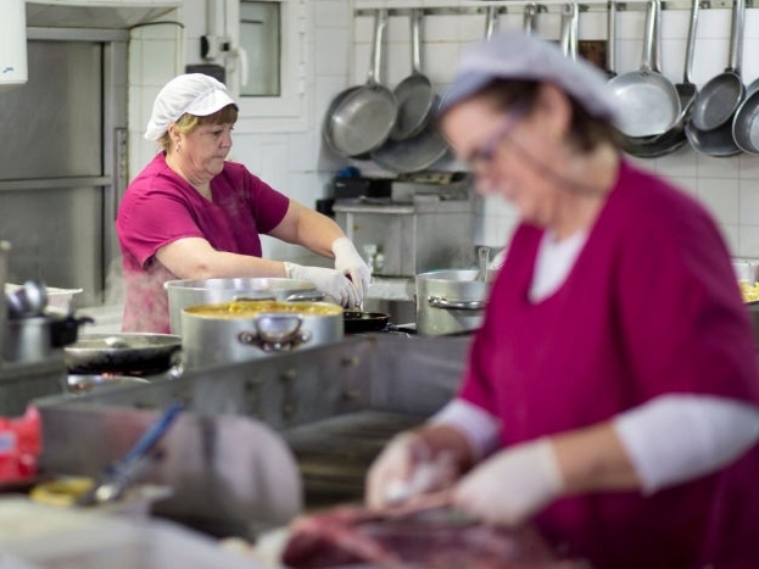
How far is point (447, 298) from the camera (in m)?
4.375
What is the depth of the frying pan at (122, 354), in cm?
347.9
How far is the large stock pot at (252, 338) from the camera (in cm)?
322.1
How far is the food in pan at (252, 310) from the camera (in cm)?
361.5
